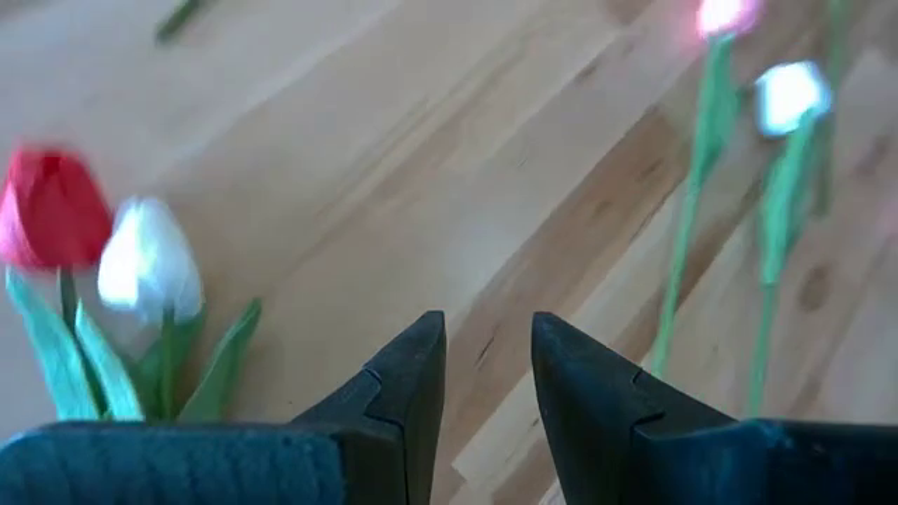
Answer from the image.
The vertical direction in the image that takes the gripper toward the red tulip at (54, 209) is up.
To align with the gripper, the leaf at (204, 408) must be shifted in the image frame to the right.
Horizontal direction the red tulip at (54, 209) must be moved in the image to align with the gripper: right.
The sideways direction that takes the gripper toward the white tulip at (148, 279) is left.
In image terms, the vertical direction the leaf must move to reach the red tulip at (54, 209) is up.
